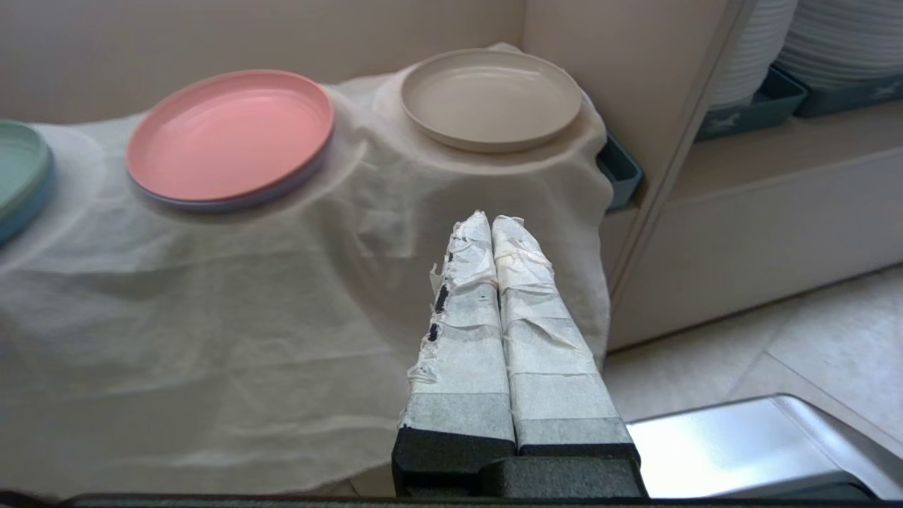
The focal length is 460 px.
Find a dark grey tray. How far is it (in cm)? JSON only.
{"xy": [620, 170], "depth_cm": 52.4}
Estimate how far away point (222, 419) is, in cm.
42.7
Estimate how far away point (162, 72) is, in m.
0.597
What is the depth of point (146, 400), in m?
0.404
